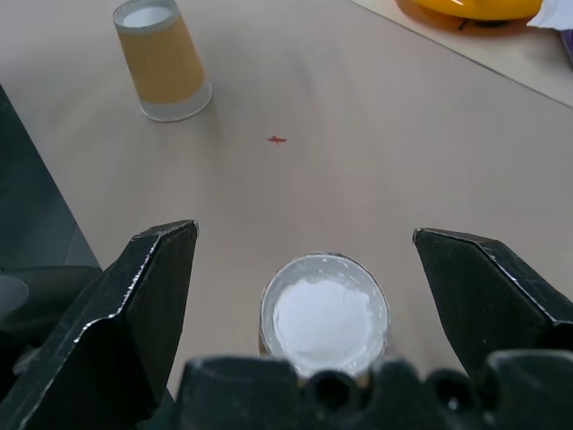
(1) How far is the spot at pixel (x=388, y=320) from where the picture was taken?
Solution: 0.15 m
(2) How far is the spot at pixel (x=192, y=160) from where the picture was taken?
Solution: 0.31 m
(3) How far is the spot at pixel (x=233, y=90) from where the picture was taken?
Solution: 0.36 m
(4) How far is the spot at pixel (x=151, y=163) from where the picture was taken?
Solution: 0.31 m
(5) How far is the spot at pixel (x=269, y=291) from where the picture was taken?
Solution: 0.15 m
